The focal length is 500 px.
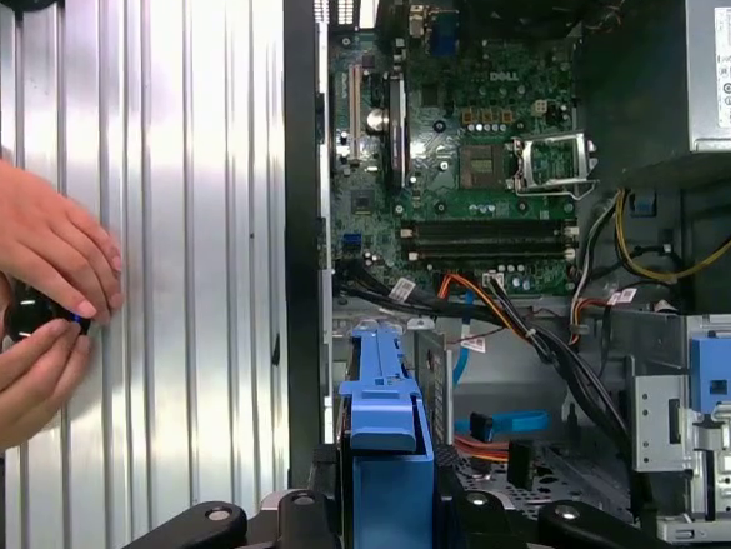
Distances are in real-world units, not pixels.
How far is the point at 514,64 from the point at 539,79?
0.027 meters

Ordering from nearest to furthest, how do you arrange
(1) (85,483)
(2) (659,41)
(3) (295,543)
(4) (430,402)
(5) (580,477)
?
(3) (295,543)
(4) (430,402)
(2) (659,41)
(5) (580,477)
(1) (85,483)

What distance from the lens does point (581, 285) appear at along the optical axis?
1.485ft

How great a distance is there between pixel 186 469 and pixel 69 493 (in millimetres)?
114

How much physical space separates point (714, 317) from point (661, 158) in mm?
116

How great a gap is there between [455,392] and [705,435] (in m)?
0.204

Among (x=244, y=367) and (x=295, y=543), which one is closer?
(x=295, y=543)

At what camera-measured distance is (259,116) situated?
47.0cm

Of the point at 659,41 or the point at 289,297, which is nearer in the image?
the point at 289,297

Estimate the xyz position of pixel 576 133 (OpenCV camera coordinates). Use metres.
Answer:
(0.188, -0.126, 0.447)

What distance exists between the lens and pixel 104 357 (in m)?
0.458

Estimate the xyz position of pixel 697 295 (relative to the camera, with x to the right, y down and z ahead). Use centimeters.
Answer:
(29.8, 1.9, 45.0)

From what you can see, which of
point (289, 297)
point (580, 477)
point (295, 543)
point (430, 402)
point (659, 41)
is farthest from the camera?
point (580, 477)

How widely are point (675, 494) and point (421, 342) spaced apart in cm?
19.2

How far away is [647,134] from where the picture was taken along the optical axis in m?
0.366

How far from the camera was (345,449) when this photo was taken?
5.41 inches

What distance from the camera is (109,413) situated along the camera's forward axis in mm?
457

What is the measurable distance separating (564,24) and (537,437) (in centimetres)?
37.0

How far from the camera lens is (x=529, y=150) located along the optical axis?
1.477 ft

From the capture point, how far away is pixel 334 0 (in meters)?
0.413

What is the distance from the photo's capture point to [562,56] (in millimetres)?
464

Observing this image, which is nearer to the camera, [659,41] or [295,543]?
[295,543]

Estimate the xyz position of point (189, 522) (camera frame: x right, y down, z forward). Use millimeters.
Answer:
(-36, 51, 100)
